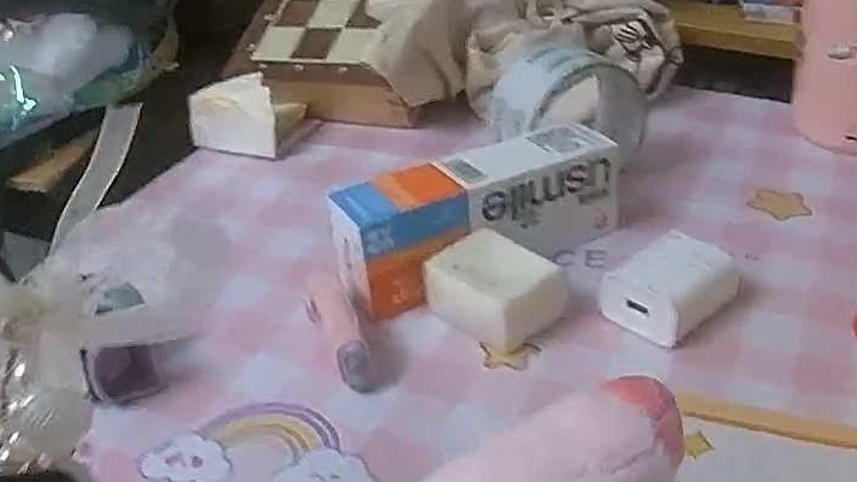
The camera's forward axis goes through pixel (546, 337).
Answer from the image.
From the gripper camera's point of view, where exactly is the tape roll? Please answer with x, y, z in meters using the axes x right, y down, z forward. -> (0.009, -0.125, 0.481)
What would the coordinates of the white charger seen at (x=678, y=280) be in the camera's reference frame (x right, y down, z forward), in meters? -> (0.069, -0.015, 0.407)
